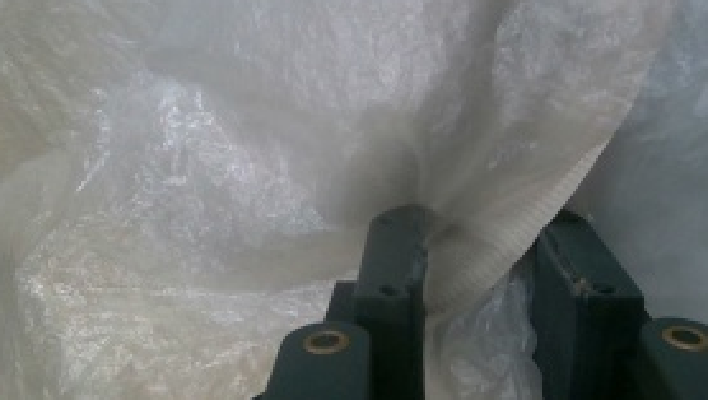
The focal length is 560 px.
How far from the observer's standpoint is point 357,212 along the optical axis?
11.8 cm

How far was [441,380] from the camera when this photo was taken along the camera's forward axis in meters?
0.091

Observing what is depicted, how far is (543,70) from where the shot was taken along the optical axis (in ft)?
0.293

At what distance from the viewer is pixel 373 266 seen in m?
0.084

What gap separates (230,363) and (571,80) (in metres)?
0.083

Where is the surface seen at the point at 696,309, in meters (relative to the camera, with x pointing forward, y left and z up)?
(0.084, -0.056, -0.018)

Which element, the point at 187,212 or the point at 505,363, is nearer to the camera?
the point at 505,363

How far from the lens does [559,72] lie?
88mm

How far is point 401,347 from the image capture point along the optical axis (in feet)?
0.248

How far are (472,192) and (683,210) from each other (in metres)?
0.037

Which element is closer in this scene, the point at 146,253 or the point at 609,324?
the point at 609,324

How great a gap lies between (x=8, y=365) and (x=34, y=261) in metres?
0.032

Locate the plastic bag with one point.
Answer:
(266,98)

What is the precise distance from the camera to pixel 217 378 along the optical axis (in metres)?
0.112

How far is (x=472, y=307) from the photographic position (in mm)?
95

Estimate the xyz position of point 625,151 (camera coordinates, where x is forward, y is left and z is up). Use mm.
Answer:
(93, -48, 9)

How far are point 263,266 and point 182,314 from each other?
0.022 meters

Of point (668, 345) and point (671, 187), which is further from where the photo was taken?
point (671, 187)
